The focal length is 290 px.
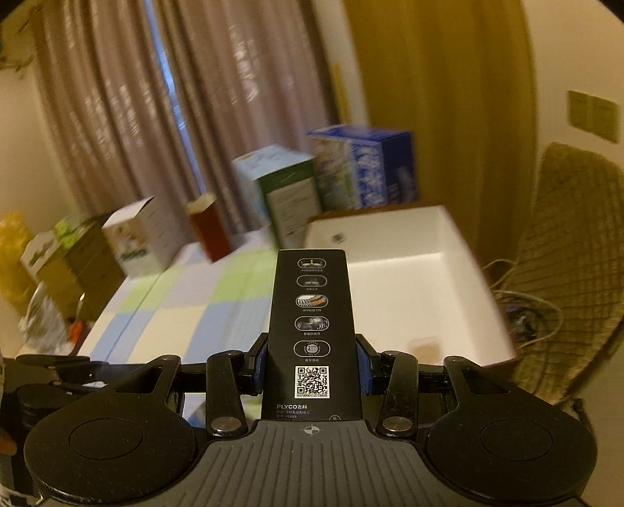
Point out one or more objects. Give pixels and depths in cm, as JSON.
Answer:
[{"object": "black flyco box", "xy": [312, 335], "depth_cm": 12.1}]

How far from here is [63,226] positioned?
112.2 centimetres

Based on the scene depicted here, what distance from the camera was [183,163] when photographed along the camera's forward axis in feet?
4.600

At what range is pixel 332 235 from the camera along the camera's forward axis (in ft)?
1.752

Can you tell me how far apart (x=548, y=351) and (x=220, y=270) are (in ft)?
2.892

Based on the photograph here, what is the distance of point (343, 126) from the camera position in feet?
2.120

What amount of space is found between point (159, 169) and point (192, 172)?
220 mm

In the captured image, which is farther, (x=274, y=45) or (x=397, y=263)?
(x=274, y=45)

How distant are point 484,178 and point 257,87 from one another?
1093mm

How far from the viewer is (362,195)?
59.3 cm

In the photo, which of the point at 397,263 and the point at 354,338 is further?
the point at 397,263

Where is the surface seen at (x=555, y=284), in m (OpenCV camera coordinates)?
(0.615, 0.035, 0.543)

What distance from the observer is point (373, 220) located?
0.507 m

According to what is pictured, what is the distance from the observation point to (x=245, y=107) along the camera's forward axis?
126.7cm

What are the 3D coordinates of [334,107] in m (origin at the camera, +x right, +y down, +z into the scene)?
(0.116, -0.803, 1.277)

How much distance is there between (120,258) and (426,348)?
772 mm

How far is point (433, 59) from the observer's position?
498 mm

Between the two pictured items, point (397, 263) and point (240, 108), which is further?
point (240, 108)
